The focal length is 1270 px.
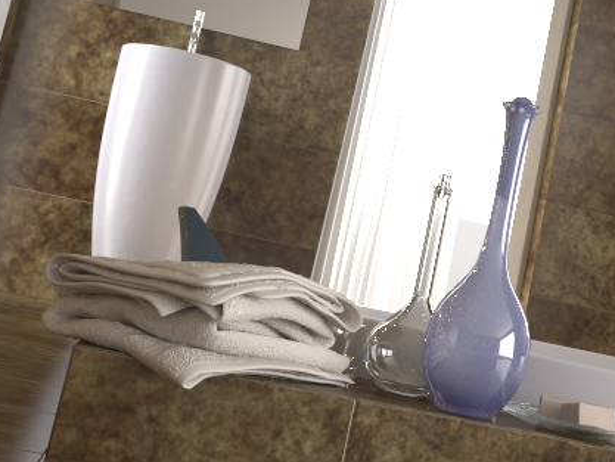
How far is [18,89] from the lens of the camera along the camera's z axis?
469 centimetres

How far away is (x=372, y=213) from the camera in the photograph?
4.76 meters

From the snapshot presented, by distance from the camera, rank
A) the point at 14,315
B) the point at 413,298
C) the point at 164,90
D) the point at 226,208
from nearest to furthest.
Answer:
the point at 413,298 < the point at 14,315 < the point at 164,90 < the point at 226,208

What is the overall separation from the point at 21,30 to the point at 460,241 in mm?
3459

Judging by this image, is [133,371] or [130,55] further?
[130,55]

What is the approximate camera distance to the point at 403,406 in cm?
157

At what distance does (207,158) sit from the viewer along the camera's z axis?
437cm

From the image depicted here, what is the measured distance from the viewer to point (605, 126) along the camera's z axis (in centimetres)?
490

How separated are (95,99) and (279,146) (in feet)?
2.26

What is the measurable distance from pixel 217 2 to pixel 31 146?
0.84 meters

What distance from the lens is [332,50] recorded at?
480 centimetres

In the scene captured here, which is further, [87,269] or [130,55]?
[130,55]

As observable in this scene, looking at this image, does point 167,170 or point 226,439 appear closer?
point 226,439

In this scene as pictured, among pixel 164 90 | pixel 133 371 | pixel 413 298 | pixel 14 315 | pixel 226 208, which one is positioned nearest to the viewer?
pixel 133 371

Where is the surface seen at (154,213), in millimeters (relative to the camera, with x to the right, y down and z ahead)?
(-501, -68, 4319)

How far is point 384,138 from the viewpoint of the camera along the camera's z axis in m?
4.76

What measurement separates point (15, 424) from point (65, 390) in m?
0.21

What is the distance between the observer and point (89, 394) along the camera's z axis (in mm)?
1532

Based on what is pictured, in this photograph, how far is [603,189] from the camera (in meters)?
4.89

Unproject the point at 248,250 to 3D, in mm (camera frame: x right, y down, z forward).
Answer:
(-210, 61, 4757)

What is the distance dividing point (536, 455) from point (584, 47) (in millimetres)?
3545

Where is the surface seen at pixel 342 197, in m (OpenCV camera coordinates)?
(0.13, -0.13, 4.74)

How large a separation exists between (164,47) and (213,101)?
0.24m
